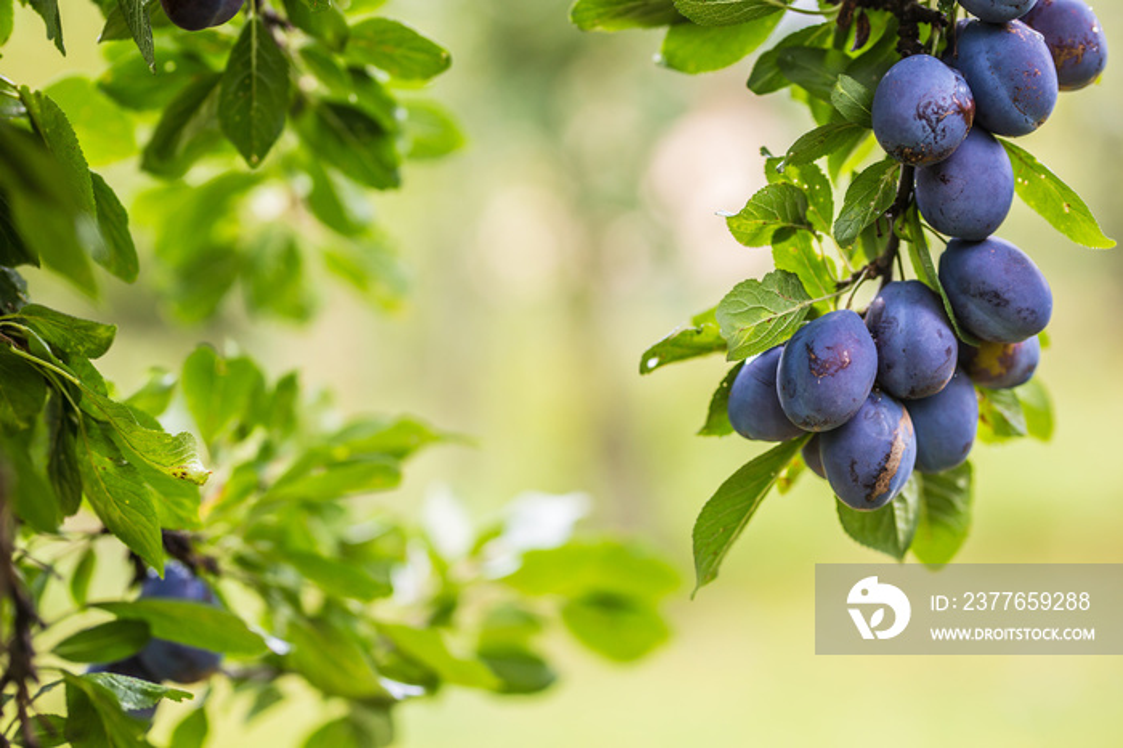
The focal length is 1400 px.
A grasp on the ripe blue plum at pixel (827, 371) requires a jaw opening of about 1.6 in.
